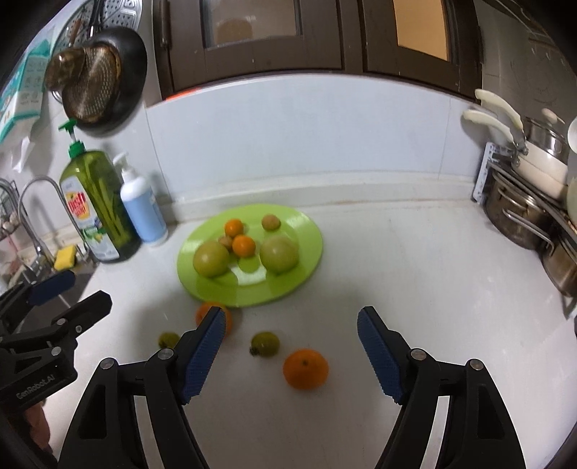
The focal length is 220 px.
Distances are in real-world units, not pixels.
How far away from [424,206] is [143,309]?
21.60 inches

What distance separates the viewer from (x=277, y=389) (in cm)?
18.5

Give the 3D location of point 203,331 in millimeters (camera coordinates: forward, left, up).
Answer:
(90, 40, -37)

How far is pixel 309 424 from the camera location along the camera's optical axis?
15.6 cm

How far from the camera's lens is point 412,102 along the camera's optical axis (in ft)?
1.002

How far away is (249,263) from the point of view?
1.029ft

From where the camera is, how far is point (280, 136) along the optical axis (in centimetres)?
35.0

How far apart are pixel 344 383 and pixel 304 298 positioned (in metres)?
0.116

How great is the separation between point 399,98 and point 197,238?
0.438 metres

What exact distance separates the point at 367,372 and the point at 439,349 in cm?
9.1

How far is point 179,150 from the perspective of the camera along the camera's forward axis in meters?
0.344

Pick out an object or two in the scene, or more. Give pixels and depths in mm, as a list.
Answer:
- round lime-green plastic plate [307, 231]: 341 mm
- white countertop [414, 271]: 285 mm
- bigger loose orange mandarin [305, 367]: 170 mm
- small green stemmed fruit [265, 344]: 201 mm

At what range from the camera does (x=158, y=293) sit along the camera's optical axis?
0.285 meters

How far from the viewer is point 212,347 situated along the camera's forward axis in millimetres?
93

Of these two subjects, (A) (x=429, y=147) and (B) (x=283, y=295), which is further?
(A) (x=429, y=147)

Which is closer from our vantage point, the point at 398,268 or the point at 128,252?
the point at 398,268

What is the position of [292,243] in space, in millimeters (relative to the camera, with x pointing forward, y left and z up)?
(280, -1, 6)

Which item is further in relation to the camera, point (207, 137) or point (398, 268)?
point (207, 137)
